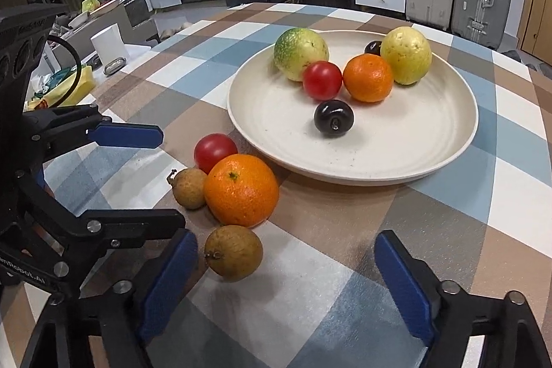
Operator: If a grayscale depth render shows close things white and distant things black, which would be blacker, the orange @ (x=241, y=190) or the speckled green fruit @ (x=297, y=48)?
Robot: the speckled green fruit
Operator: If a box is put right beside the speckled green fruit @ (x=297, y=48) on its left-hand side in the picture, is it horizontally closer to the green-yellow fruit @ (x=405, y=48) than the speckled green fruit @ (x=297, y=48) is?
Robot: no
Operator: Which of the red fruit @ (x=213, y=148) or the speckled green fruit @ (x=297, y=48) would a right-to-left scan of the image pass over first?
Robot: the speckled green fruit
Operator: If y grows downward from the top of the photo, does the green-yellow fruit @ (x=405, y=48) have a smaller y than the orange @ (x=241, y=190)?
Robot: yes
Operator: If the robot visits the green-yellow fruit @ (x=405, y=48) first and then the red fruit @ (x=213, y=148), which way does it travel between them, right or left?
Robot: left
